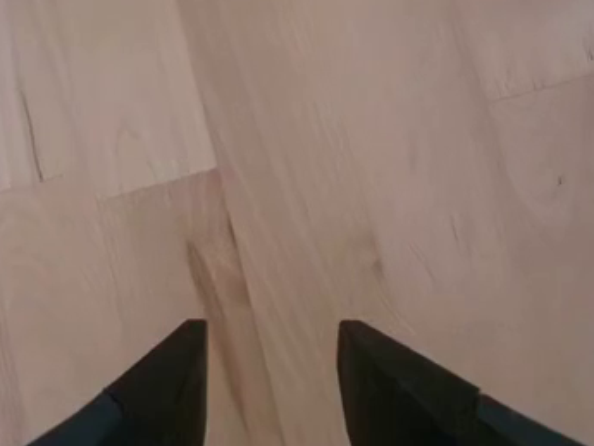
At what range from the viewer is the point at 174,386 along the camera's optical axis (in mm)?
71

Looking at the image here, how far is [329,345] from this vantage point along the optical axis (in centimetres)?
19.1

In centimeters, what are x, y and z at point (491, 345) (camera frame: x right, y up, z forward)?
(6.2, -4.0, 18.8)

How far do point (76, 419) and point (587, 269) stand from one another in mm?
173

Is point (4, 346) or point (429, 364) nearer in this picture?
point (429, 364)

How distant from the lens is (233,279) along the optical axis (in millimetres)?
195

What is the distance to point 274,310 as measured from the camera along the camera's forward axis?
193mm

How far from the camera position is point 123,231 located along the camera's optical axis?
0.199 m

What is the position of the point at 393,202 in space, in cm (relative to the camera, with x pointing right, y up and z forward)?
(3.2, 0.7, 19.4)

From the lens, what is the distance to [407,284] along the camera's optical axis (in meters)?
0.191

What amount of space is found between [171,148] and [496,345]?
0.130 m

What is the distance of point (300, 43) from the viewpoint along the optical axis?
20.1 cm

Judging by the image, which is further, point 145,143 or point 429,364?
point 145,143

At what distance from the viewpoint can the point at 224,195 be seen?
19.8 centimetres

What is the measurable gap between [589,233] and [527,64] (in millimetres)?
58

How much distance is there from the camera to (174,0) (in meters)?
0.206

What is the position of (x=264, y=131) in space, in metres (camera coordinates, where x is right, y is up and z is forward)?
(-0.012, 0.032, 0.199)

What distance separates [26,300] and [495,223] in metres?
0.169

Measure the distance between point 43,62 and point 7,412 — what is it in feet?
0.442

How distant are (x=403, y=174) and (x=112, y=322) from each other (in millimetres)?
115
